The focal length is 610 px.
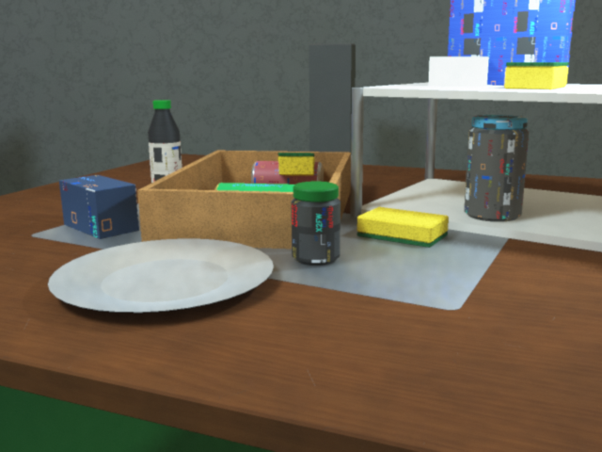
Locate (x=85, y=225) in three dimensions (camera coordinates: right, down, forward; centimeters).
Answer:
(-31.2, -0.1, 88.7)

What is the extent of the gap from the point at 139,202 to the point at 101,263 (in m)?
0.12

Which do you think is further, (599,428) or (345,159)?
(345,159)

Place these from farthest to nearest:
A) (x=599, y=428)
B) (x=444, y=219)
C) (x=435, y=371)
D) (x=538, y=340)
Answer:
(x=444, y=219) > (x=538, y=340) > (x=435, y=371) > (x=599, y=428)

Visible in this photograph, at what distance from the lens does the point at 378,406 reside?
17.26 inches

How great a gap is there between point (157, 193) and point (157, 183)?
5.4 centimetres

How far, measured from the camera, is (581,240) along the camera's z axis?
0.79 meters

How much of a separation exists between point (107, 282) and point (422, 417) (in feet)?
1.32

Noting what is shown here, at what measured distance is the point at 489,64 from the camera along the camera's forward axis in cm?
99.2

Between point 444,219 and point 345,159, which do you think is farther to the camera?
point 345,159

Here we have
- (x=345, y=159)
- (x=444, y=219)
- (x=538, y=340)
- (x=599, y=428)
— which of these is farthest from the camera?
(x=345, y=159)

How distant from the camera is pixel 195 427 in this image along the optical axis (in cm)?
45.8

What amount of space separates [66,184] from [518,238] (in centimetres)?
65.8

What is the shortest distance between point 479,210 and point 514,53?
0.28 meters

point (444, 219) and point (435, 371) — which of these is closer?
point (435, 371)

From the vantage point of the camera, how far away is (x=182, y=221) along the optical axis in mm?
821

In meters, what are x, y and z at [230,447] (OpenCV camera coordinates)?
(-0.204, 0.647, 1.778)

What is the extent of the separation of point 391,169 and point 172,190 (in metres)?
0.71

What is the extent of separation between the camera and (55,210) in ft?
3.40

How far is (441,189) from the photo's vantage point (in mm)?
1112

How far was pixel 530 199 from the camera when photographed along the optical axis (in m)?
1.03

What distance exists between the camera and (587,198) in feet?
3.39

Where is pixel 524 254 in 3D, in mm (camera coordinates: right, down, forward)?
(289, 37, 775)
